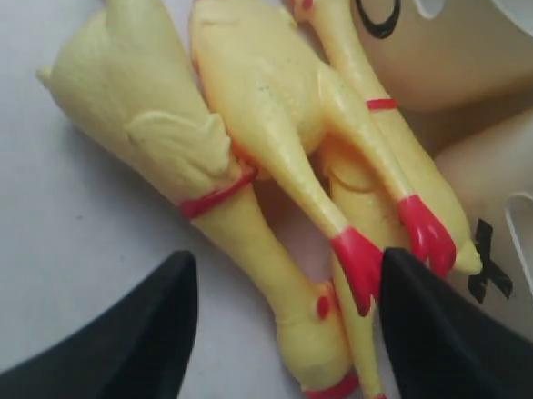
Question: Seen from my wrist camera, is the yellow rubber chicken located at 120,80 above or below my line, and how far?
A: up by 3.3 cm
B: down by 3.3 cm
Answer: A

Question: teleop check: sideways distance from claw to the yellow rubber chicken located at 120,80?
A: right by 8.0 cm
B: left by 8.0 cm
Answer: B

Question: Report the depth value at the yellow rubber chicken located at 120,80.
A: 21.8 cm
B: 8.2 cm
C: 5.0 cm
D: 13.4 cm
Answer: A

Question: From the tips of the fingers, how far forward along the approach axis is the red feet located at 431,242?
A: 9.2 cm
B: 6.2 cm
Answer: A

Question: Should the end effector go left or right so it's aligned with the red feet located at 431,242?
A: right
B: left
Answer: A

